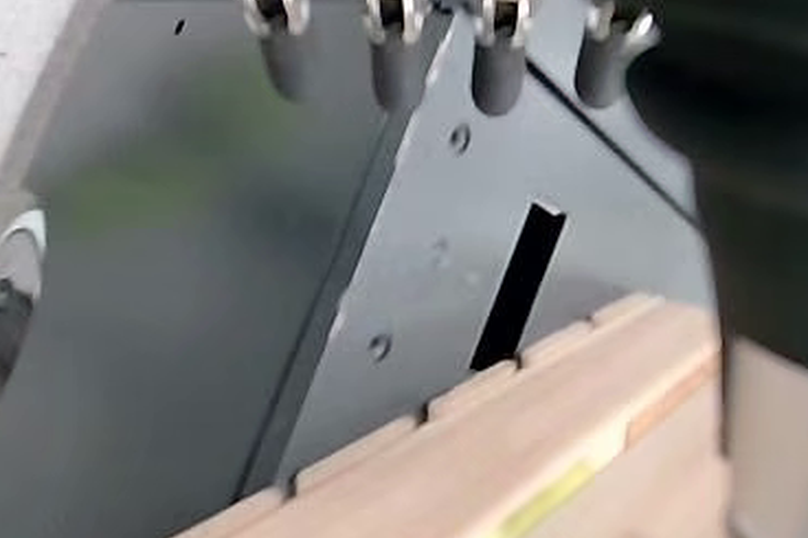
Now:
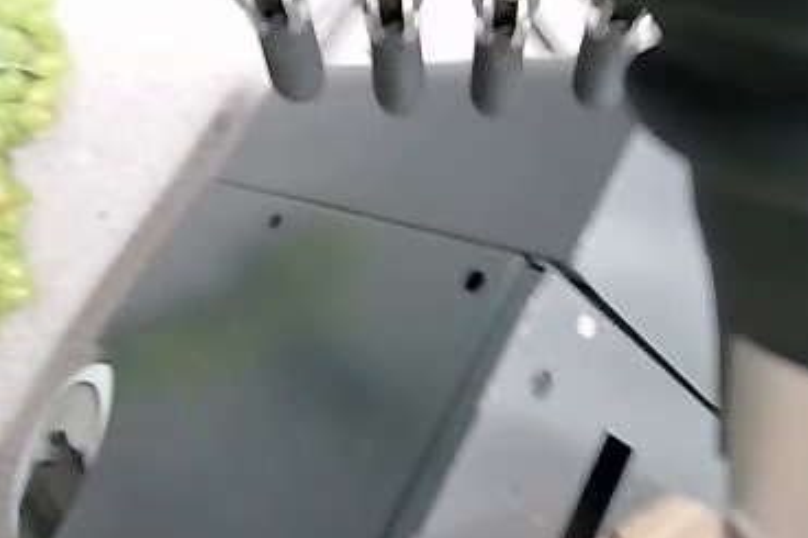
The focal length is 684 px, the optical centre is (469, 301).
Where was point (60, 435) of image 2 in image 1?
[5, 283]
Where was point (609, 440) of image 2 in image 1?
[534, 208]
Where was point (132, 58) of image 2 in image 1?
out of view
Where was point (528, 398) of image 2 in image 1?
[445, 152]
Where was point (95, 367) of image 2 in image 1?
[29, 214]
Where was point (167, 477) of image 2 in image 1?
[109, 293]
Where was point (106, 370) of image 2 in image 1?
[39, 213]
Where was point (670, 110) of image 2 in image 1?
on the gripper
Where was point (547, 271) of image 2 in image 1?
[454, 15]
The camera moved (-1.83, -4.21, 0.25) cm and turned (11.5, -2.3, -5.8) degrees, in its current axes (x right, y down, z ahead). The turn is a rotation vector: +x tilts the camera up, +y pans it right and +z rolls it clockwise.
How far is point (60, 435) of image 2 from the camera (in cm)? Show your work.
In image 1: (5, 283)
Lens distortion: small
Corrected for the turn = (5, 283) rotated by (-11.5, 2.3, 5.8) degrees = (38, 375)
Shift in y = 375 - 435 = -60 px
Pixels from centre = 375 - 301 = 74 px
Depth = (focal length · move down - pixels from centre · move ahead) / shift = (684 · (-4.21) - 74 · 0.25) / (-60) = (-2879.64 - 18.5) / (-60) = -2898.14 / (-60) = 48.3 cm
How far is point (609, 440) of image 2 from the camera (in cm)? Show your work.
In image 1: (534, 208)
Lens distortion: small
Corrected for the turn = (534, 208) rotated by (-11.5, 2.3, 5.8) degrees = (564, 354)
Shift in y = 354 - 440 = -86 px
Pixels from centre = 354 - 301 = 53 px
Depth = (focal length · move down - pixels from centre · move ahead) / shift = (684 · (-4.21) - 53 · 0.25) / (-86) = (-2879.64 - 13.25) / (-86) = -2892.89 / (-86) = 33.6 cm
